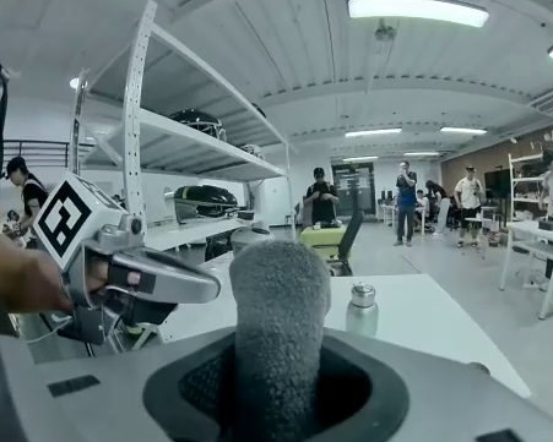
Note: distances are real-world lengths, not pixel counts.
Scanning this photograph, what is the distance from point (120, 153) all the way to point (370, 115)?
14.348 ft

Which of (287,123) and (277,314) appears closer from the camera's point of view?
(277,314)

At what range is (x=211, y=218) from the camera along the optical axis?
3.495 ft

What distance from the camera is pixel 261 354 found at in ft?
0.20

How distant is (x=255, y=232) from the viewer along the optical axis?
1.66 metres

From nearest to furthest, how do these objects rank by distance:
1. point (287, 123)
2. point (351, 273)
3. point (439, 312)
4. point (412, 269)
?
point (439, 312), point (351, 273), point (412, 269), point (287, 123)

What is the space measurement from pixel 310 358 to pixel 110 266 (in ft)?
0.57

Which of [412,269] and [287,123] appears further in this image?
[287,123]

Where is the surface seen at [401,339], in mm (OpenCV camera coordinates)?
(295, 276, 335)

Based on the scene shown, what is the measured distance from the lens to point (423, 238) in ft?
12.32

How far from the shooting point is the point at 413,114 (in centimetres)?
318.5

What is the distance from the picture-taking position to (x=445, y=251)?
2702 mm

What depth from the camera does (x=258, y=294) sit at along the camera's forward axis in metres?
0.07

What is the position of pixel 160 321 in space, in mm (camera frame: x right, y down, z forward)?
(-137, 116, 178)

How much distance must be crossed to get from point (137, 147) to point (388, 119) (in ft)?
15.61

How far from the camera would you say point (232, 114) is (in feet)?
4.51

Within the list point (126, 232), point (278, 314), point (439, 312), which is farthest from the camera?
point (439, 312)

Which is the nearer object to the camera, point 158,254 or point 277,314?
point 277,314

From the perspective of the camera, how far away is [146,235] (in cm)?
49.4

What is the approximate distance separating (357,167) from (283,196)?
2477 mm

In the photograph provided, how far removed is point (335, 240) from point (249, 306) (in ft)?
8.13

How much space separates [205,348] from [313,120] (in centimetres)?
445.1

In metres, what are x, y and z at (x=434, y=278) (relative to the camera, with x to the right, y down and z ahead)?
(2.103, 0.734, 1.936)
